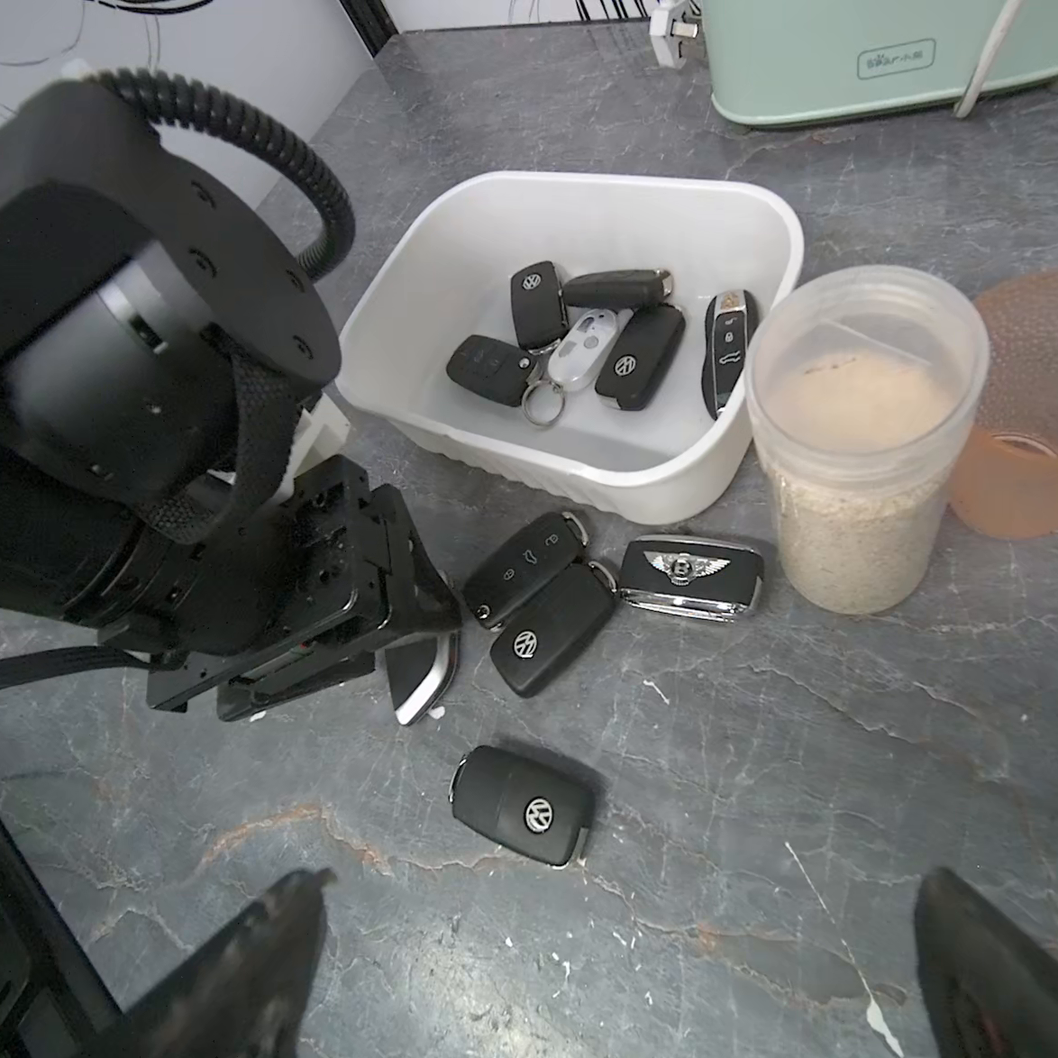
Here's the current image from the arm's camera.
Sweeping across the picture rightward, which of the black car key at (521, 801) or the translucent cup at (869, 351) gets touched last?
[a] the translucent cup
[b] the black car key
[a]

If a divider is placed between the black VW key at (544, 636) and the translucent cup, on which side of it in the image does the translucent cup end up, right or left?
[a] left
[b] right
[b]

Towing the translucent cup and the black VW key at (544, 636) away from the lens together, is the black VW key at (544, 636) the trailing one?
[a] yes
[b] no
[b]

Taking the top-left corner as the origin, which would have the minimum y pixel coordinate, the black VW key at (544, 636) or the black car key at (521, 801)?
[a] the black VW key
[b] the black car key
[a]

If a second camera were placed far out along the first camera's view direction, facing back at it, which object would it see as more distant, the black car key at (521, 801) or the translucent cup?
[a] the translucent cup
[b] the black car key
[a]

